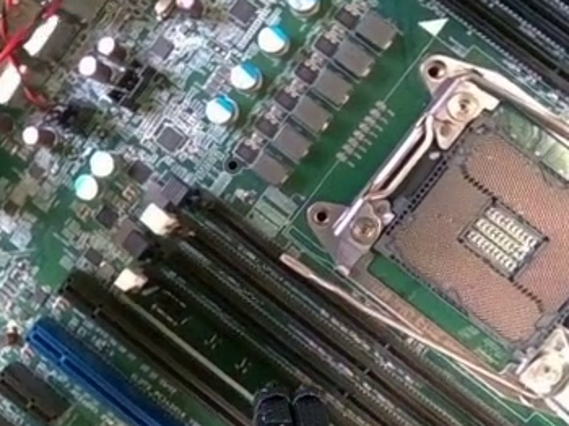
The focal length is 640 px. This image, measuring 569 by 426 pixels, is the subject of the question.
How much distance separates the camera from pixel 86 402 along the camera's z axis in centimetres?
21.4

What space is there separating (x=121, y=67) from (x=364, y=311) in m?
0.11

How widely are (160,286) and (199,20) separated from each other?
0.09m

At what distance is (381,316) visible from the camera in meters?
0.19

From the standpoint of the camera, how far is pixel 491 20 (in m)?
0.19

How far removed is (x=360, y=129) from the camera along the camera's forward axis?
0.20 metres

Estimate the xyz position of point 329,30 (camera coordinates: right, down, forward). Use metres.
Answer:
(0.013, -0.056, 0.200)

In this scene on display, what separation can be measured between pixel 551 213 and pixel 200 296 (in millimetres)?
110

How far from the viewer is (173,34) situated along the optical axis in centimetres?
20.4

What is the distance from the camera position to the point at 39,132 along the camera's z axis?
199mm

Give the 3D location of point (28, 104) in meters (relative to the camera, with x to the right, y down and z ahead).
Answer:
(-0.085, -0.036, 0.207)

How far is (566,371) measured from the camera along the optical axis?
7.65 inches

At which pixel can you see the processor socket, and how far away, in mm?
(504, 243), 199 mm

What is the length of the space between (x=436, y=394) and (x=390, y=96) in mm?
93

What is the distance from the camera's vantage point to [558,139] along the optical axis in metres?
0.20
